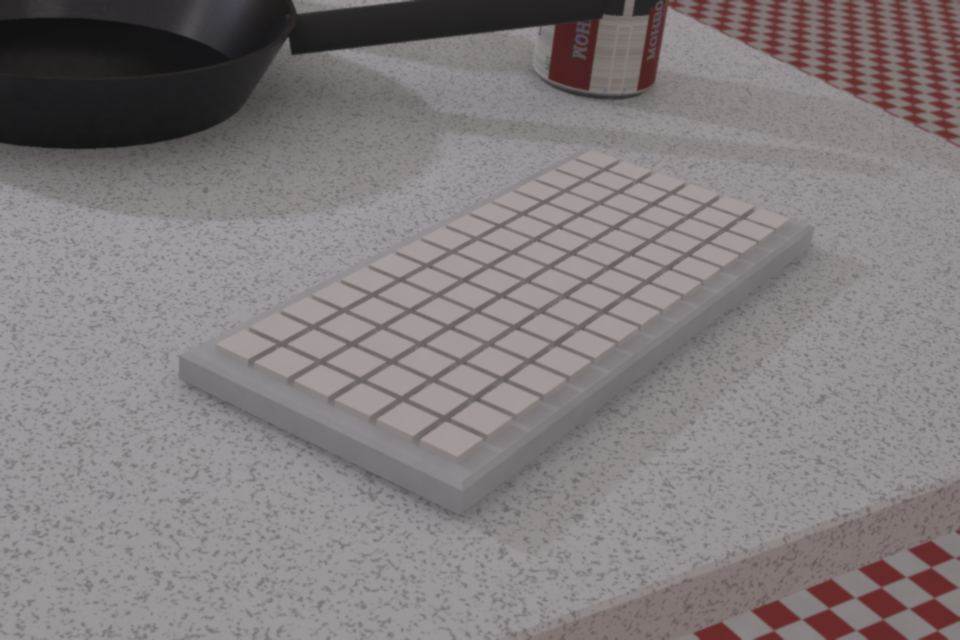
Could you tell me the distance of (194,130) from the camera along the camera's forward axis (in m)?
0.818

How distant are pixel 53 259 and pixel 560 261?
218mm

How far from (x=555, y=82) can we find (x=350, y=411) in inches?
16.10

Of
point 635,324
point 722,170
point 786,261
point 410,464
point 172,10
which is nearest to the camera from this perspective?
point 410,464

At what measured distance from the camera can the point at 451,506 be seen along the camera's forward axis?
1.796 ft

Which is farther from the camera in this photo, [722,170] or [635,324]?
[722,170]

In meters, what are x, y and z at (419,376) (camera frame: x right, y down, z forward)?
(-0.023, 0.021, 0.596)

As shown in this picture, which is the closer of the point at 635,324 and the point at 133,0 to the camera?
the point at 635,324

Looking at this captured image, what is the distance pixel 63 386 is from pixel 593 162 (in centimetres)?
31.3

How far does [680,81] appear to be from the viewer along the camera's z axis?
3.202 feet

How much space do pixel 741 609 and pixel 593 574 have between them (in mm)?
67

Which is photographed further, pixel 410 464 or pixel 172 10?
pixel 172 10

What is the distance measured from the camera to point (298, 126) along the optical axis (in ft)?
2.773

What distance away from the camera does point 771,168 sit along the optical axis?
0.866m

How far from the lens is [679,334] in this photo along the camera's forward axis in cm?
66.5

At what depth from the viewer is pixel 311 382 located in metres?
0.584

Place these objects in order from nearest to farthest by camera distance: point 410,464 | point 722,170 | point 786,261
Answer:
1. point 410,464
2. point 786,261
3. point 722,170

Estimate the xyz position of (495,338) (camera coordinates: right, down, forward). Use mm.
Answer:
(6, 7, 631)

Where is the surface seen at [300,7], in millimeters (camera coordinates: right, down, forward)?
(-115, -200, 1023)

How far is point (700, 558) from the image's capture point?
54.3 cm

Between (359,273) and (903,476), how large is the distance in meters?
0.233

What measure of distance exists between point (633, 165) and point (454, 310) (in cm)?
19.5

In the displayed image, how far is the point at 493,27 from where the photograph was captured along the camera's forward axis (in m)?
0.874
